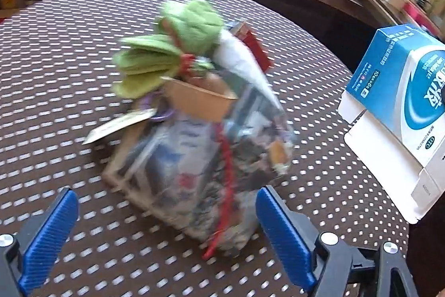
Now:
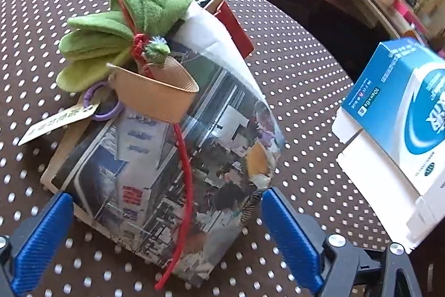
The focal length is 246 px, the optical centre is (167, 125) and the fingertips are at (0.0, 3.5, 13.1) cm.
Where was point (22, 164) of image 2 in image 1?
[88, 158]
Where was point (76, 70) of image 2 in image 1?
[132, 82]
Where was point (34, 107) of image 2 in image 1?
[92, 111]
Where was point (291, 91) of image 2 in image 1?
[307, 96]
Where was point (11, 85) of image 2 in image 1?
[68, 93]
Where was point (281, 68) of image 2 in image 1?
[298, 77]
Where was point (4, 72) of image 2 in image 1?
[60, 82]
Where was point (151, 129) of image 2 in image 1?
[199, 129]
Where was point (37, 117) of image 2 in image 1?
[97, 120]
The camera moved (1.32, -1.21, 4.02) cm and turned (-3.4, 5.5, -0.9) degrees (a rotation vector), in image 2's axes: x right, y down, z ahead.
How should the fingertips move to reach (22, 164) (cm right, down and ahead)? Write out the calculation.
Match in image 1: (88, 158)
Lens distortion: too large to triangulate
Depth by eye ~ 14.0 cm
Right of the camera ~ -9.5 cm
Down from the camera ~ 2.6 cm
From the fingertips = (right, down, depth) - fingertips = (-9.5, 2.6, 14.0) - (0.0, 3.5, 13.1) = (-9.5, -0.9, 0.9) cm
Between the fingers? no
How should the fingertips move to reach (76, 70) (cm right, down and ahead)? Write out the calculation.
Match in image 1: (132, 82)
Lens distortion: too large to triangulate
Depth by eye ~ 13.6 cm
Right of the camera ~ -5.4 cm
Down from the camera ~ -3.3 cm
From the fingertips = (right, down, depth) - fingertips = (-5.4, -3.3, 13.6) - (0.0, 3.5, 13.1) = (-5.4, -6.8, 0.5) cm
Between the fingers? no
